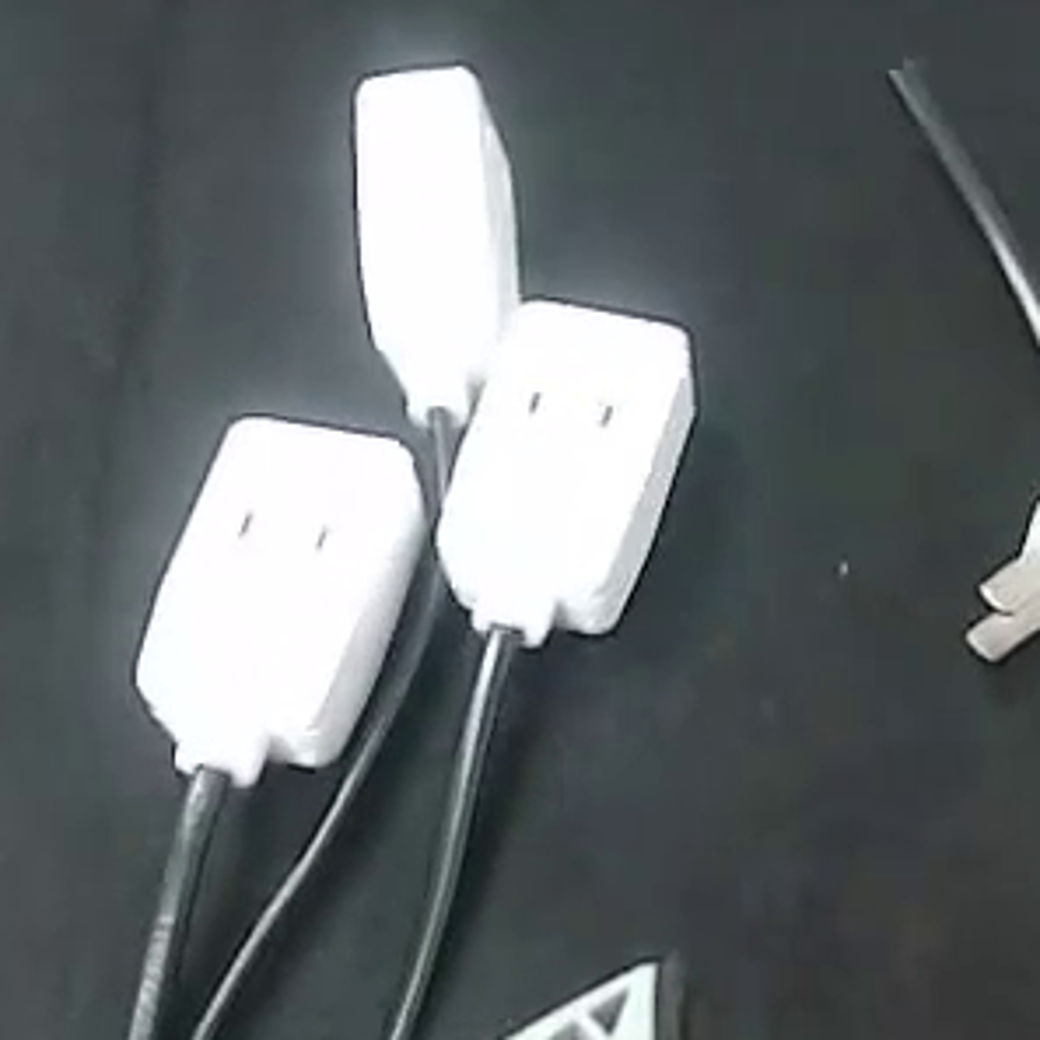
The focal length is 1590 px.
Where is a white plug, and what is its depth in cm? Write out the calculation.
Location: (295, 551)
Edges: (219, 768), (339, 432)
Size in pixels = √((339 - 219)² + (768 - 432)²) = 357 px
Physical size ≈ 5.4 cm
Distance = focal length · physical size / size in pixels = 1590 · 5.4 / 357 = 24.1 cm
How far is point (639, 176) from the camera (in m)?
0.290
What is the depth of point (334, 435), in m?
0.264
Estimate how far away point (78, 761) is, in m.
0.239
